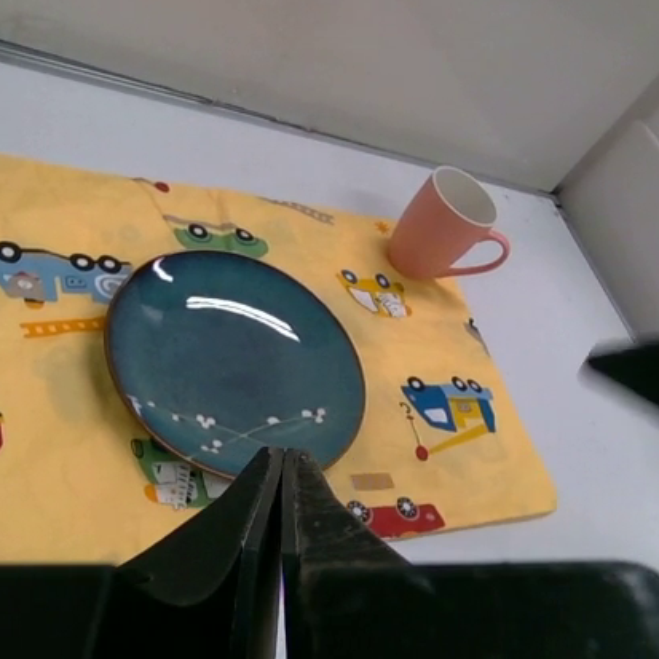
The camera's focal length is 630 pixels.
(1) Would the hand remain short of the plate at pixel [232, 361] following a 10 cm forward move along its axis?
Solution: Yes.
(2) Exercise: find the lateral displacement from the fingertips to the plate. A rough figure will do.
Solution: Left 5 cm.
